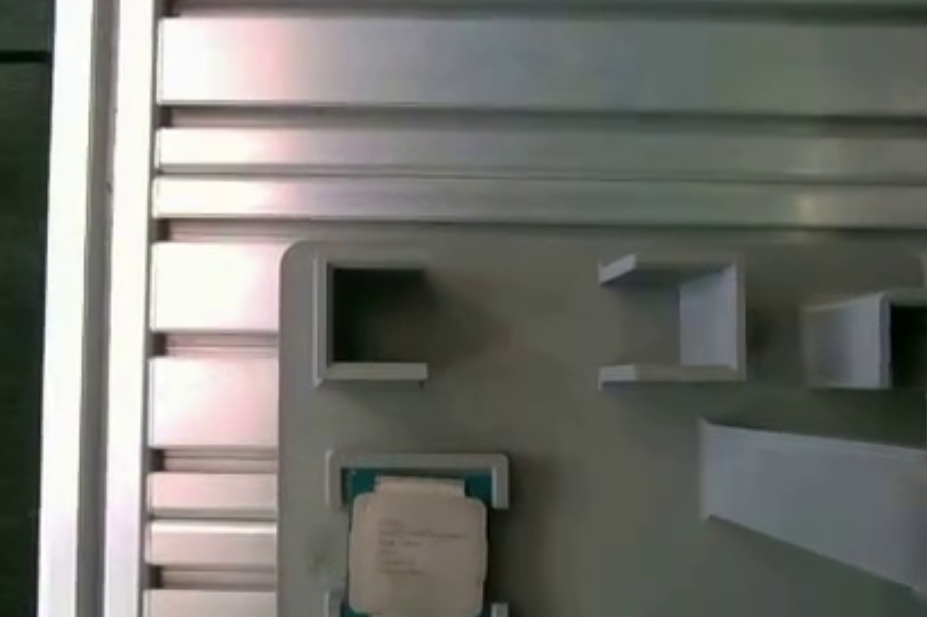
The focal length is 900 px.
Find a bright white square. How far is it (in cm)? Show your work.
Pixel: (420, 536)
Edges: (349, 552), (485, 558)
Span in the image = √((485 - 349)² + (558 - 552)²) = 136 px
Real span ≈ 4.3 cm
Depth = focal length · real span / span in the image = 900 · 4.3 / 136 = 28.5 cm
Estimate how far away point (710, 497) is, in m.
0.296
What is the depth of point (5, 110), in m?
1.182
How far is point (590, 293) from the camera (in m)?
0.303
